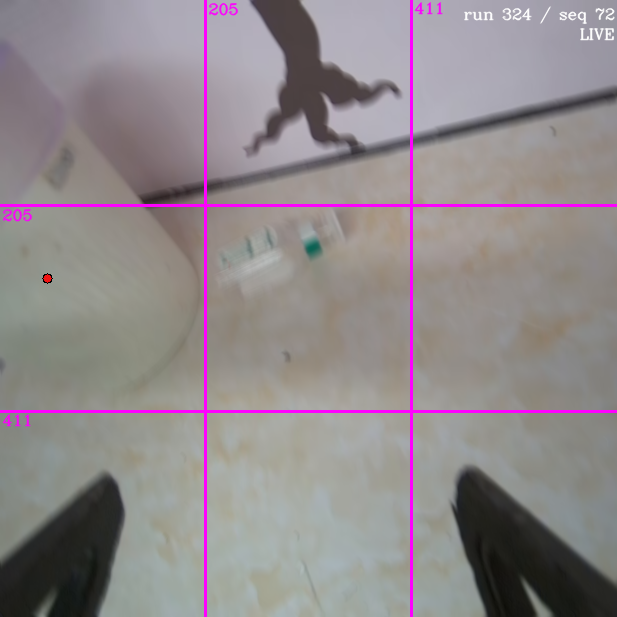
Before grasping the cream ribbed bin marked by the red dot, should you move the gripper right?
no
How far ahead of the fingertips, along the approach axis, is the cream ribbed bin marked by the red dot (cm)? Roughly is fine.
approx. 22cm
